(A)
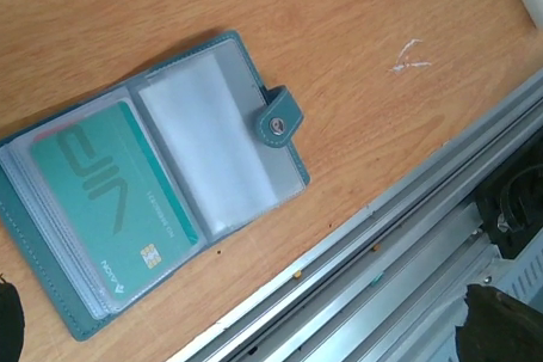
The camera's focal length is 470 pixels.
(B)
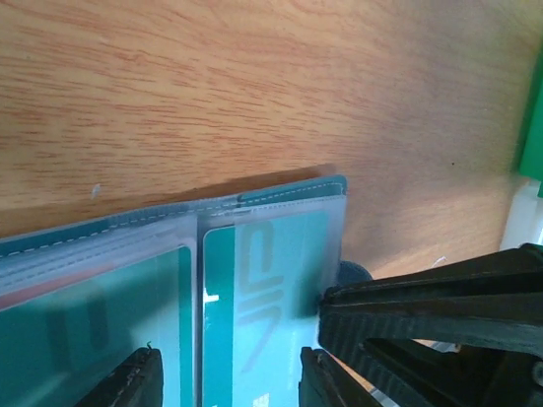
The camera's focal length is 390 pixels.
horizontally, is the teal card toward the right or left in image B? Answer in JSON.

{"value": "left"}

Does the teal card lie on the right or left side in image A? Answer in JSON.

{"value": "left"}

